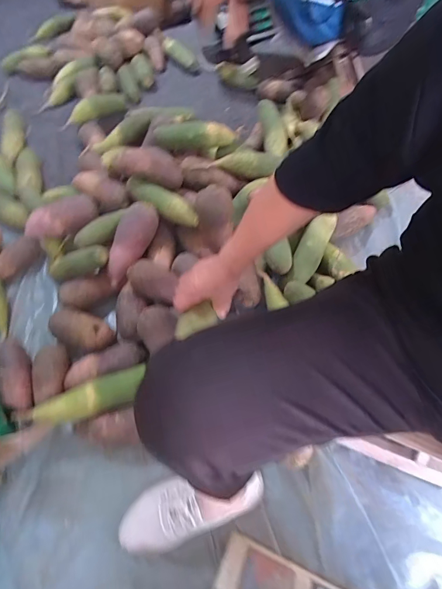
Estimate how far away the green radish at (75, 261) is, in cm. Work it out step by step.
Opposite edges: (48, 270), (108, 257)
Physical size ≈ 13.4 cm
Apparent size = √((108 - 48)² + (270 - 257)²) = 61 px
Focal length ≈ 360 px
Depth = focal length × physical size / apparent size = 360 × 13.4 / 61 = 79.1 cm
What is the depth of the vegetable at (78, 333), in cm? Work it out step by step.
Opposite edges: (49, 320), (115, 340)
Physical size ≈ 14.3 cm
Apparent size = √((115 - 49)² + (340 - 320)²) = 69 px
Depth = focal length × physical size / apparent size = 360 × 14.3 / 69 = 74.6 cm
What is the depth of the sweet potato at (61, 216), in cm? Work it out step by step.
Opposite edges: (24, 230), (97, 207)
Physical size ≈ 17.8 cm
Apparent size = √((97 - 24)² + (230 - 207)²) = 77 px
Depth = focal length × physical size / apparent size = 360 × 17.8 / 77 = 83.2 cm
